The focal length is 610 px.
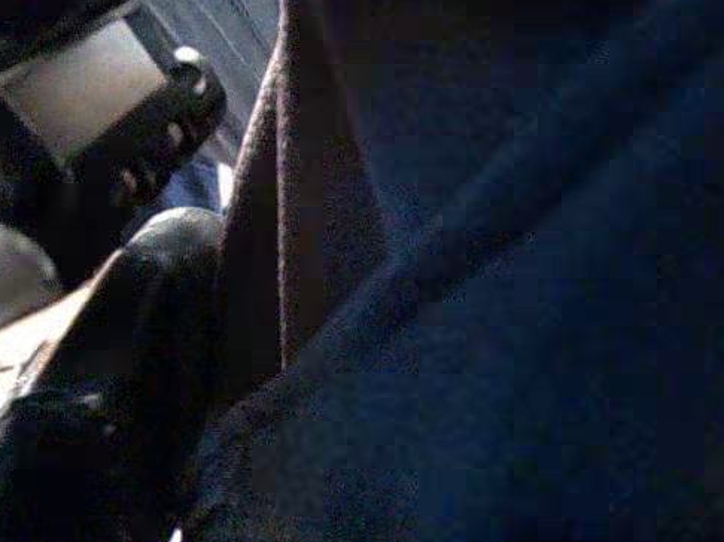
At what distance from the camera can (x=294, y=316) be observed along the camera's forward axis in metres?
0.06

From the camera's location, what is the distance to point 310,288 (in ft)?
0.20

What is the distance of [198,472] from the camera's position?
60mm

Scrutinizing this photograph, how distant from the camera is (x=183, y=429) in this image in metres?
0.07

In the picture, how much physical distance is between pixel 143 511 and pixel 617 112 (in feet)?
0.20

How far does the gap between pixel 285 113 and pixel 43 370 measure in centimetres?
3.6

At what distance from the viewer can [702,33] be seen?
6.2cm

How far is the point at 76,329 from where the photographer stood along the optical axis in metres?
0.06

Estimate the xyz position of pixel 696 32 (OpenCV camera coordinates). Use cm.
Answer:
(3.4, -2.4, 6.2)

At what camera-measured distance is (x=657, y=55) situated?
0.06 meters

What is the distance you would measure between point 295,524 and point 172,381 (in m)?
0.02

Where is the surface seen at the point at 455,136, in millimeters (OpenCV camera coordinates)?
(9, -13, 58)

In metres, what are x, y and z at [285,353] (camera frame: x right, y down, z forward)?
(-0.008, 0.008, 0.062)

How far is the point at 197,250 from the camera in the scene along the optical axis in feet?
0.24

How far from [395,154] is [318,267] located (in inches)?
0.54

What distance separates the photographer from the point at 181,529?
63 mm

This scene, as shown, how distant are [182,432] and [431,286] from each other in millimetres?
31
